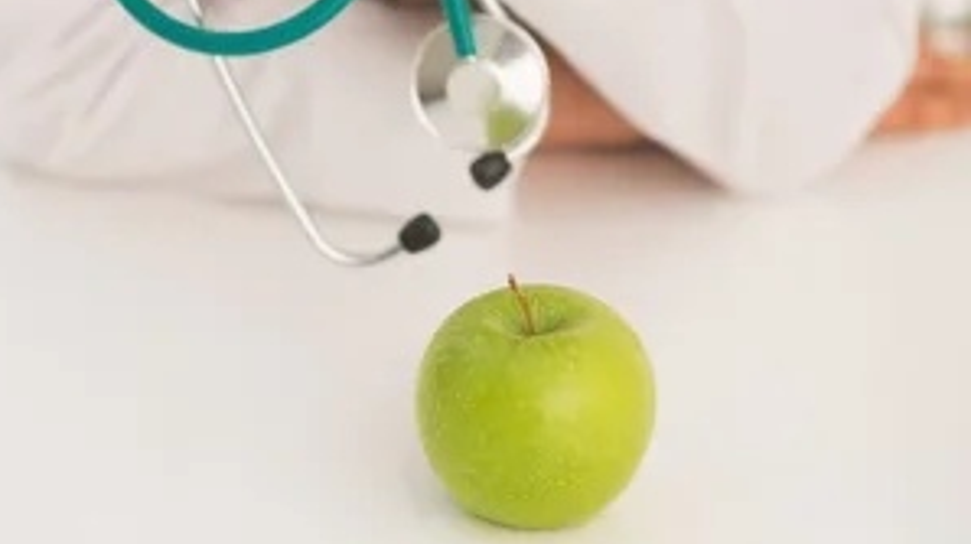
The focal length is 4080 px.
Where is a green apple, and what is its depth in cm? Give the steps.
Position in the image: (536, 405)
Opposite edges: (536, 288), (536, 526)
Size in the image = 526 - 288 = 238 px
Actual size: about 7.5 cm
Distance from the camera = focal length * actual size / size in the image = 4080 * 7.5 / 238 = 128.6 cm
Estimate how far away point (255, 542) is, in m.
1.304
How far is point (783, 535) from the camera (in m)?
1.314
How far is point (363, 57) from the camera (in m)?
1.553
